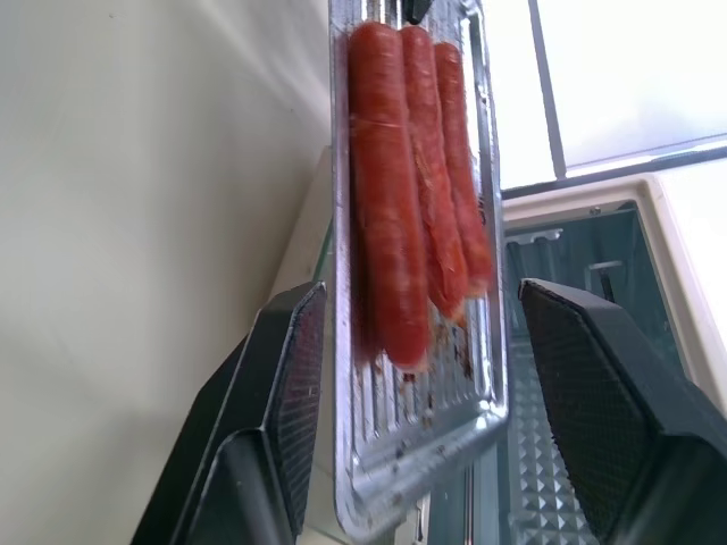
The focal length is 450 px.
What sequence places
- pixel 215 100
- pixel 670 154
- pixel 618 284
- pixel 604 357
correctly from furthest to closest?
pixel 670 154
pixel 618 284
pixel 215 100
pixel 604 357

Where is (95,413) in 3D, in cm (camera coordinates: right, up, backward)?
(-7.4, -4.0, -12.5)

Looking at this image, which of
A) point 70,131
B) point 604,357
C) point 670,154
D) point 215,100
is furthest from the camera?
point 670,154

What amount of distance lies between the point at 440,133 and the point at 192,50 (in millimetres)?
118

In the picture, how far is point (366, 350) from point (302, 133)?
0.598 feet

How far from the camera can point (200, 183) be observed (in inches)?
7.21

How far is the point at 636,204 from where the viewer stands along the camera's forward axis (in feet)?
1.02

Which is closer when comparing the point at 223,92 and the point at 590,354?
the point at 590,354

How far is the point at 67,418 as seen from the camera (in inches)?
4.64

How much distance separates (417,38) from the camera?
5.94 inches

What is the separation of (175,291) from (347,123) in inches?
3.36

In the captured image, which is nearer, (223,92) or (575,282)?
(223,92)

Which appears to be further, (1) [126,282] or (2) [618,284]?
(2) [618,284]

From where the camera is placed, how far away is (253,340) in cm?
7.3

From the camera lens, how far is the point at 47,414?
0.372 ft

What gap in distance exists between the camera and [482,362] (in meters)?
0.21

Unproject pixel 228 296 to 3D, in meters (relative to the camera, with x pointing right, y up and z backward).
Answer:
(-0.054, -0.010, -0.187)

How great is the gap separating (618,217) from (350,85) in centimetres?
28.0

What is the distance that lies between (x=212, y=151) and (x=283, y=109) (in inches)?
3.07

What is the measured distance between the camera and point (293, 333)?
73 millimetres

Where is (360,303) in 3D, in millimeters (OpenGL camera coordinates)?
(1, -9, -130)

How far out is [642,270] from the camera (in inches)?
12.64

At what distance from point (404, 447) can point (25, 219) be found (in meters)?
0.13
